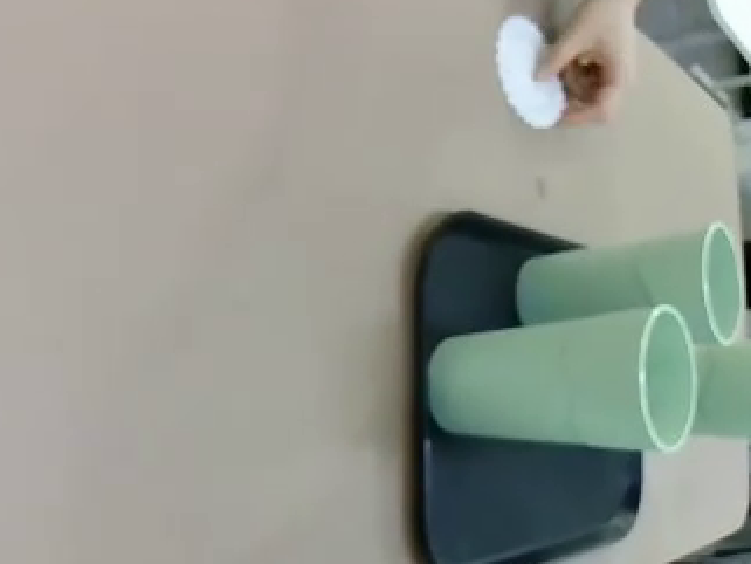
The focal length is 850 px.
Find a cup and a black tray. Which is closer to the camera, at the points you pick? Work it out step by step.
Cup: at (607, 380), depth ~ 47.4 cm
Black tray: at (508, 509), depth ~ 63.0 cm
Comparison: 47.4 < 63.0
Answer: cup
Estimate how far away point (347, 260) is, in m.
0.507
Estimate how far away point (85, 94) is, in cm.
36.2
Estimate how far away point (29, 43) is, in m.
0.335
